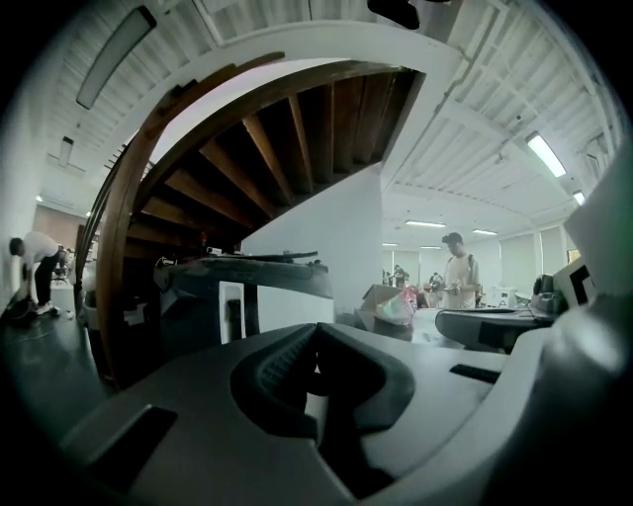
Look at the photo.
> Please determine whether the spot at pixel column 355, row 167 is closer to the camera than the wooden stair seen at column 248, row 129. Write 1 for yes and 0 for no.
0
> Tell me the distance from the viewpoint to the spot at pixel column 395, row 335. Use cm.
~46.0 centimeters.
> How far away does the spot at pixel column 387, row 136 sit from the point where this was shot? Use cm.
~139.9 centimeters.
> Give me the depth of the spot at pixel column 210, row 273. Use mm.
~410 millimeters.
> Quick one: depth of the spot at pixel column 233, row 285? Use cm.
~40.5 centimeters.
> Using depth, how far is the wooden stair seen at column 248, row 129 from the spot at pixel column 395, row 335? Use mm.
~1205 millimeters.
